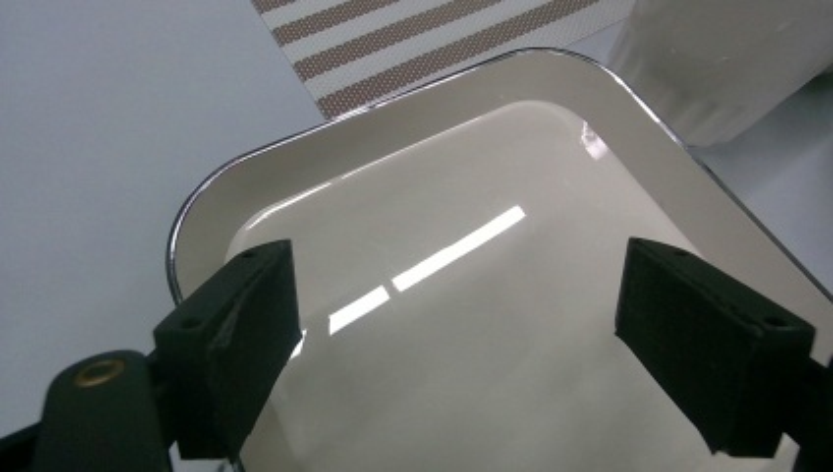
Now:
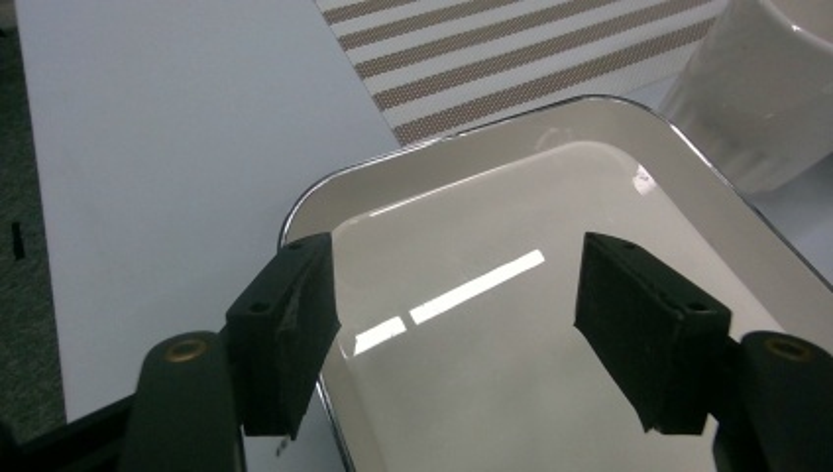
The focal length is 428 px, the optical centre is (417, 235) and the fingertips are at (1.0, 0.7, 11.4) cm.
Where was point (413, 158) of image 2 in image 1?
[331, 133]
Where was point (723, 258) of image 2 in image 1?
[676, 221]
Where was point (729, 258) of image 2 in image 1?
[681, 221]
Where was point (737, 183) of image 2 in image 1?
[690, 138]
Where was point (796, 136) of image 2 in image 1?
[748, 83]
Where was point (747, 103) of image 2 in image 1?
[696, 48]
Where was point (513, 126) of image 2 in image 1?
[448, 89]
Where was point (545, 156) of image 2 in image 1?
[484, 119]
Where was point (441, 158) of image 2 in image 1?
[365, 130]
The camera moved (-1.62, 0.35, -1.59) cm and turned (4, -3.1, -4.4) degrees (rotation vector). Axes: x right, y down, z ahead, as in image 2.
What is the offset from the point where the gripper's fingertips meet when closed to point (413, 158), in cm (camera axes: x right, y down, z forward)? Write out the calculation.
In image 1: (331, 133)
Lens distortion: small
Without the rotation = (331, 133) rotated by (-4, 3.1, 4.4) degrees = (363, 160)
Disparity in x = 363 - 413 = -50 px
Pixels from centre = 363 - 417 = -54 px
Depth = (focal length * move right - pixels from centre * move ahead) / disparity = (428 * (-1.62) - (-54) * (-1.59)) / (-50) = (-693.36 - 85.86) / (-50) = -779.22 / (-50) = 15.6 cm
Right of the camera = (x - centre x) * depth / focal length = (413 - 417) * 15.6 / 428 = -0.1 cm
Down from the camera = (y - centre y) * depth / focal length = (158 - 235) * 15.6 / 428 = -2.8 cm
Offset = (right, down, depth) - fingertips = (-0.1, -2.8, 15.6) - (1.0, 0.7, 11.4) = (-1.1, -3.5, 4.2) cm
Between the fingers? no
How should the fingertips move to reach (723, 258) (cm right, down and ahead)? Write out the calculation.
In image 1: (676, 221)
Lens distortion: small
Without the rotation = (676, 221) rotated by (-4, 3.1, 4.4) degrees = (708, 272)
Disparity in x = 708 - 723 = -15 px
Pixels from centre = 708 - 417 = 291 px
Depth = (focal length * move right - pixels from centre * move ahead) / disparity = (428 * (-1.62) - 291 * (-1.59)) / (-15) = (-693.36 - (-462.69)) / (-15) = -230.67 / (-15) = 15.4 cm
Right of the camera: about 11.2 cm
Down from the camera: about 0.8 cm
Offset = (right, down, depth) - fingertips = (11.2, 0.8, 15.4) - (1.0, 0.7, 11.4) = (10.2, 0.1, 4.0) cm
Between the fingers? no
